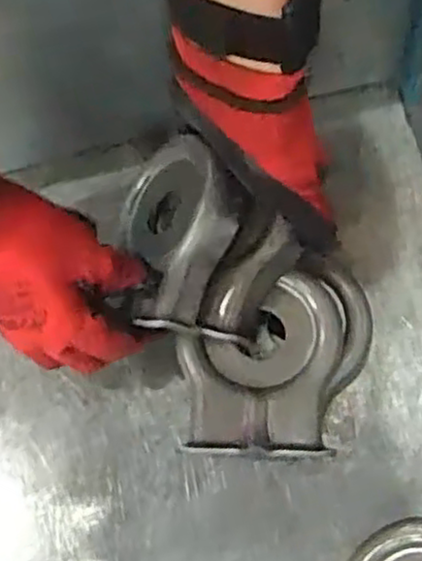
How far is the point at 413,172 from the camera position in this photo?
49.2cm

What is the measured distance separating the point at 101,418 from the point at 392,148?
0.27 meters

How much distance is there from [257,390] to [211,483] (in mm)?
78

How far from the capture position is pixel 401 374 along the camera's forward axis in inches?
17.71

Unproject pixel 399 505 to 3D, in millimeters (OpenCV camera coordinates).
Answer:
(116, 139, 424)

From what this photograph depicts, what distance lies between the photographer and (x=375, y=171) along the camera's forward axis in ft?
1.63

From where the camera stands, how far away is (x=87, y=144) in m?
0.51

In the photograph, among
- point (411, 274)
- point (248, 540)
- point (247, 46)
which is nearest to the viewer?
point (247, 46)

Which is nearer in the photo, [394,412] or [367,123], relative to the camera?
[394,412]

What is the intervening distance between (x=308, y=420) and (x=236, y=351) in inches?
2.31

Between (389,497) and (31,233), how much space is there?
0.26m

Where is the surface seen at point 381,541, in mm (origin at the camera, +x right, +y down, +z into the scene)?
(97, 149, 392)

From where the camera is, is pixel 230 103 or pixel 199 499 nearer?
pixel 230 103

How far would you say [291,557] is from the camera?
419 millimetres

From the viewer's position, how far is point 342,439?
0.44 m

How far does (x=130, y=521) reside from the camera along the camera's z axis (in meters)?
0.44

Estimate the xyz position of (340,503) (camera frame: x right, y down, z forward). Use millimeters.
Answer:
(80, 138, 428)

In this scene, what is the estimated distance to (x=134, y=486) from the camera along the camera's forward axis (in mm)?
445

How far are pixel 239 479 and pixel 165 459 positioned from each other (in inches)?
1.91

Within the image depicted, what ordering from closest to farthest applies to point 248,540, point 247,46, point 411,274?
point 247,46 < point 248,540 < point 411,274

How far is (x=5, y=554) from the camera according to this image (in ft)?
1.44

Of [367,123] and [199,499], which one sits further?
[367,123]

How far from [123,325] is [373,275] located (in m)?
0.18
